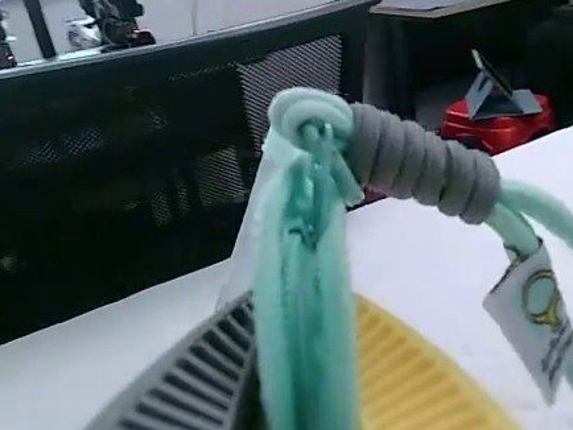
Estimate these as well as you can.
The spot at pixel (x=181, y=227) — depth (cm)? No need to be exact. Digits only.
65
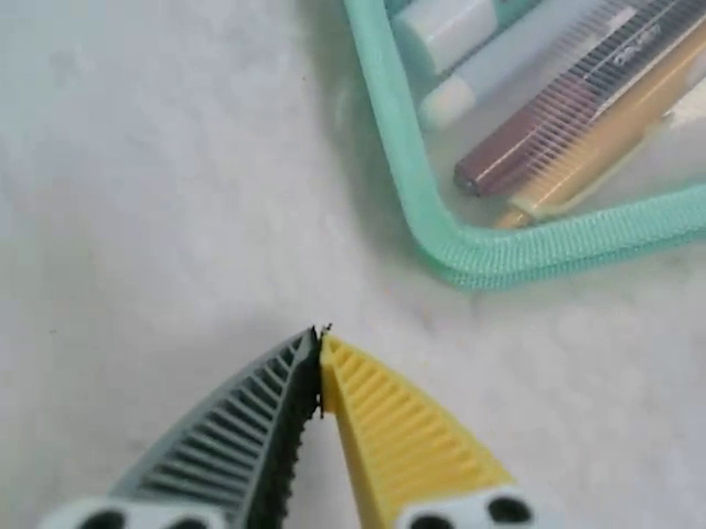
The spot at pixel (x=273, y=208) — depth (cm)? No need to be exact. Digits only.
15
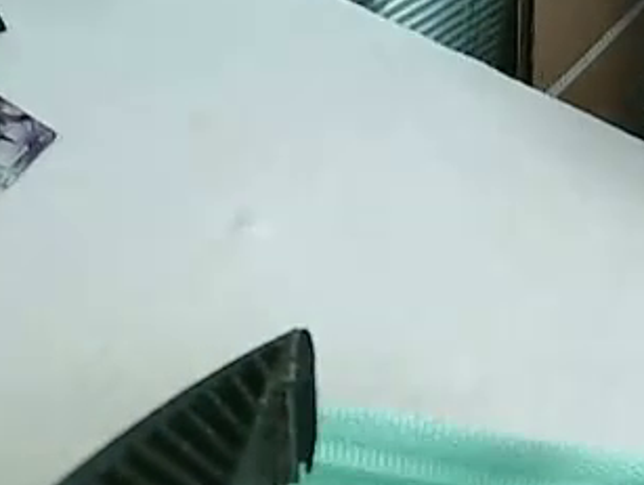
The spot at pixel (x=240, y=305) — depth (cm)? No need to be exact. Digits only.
48
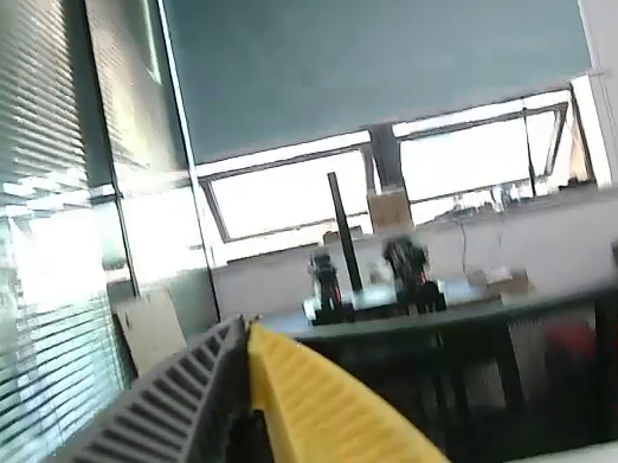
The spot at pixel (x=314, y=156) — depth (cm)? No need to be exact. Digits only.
225
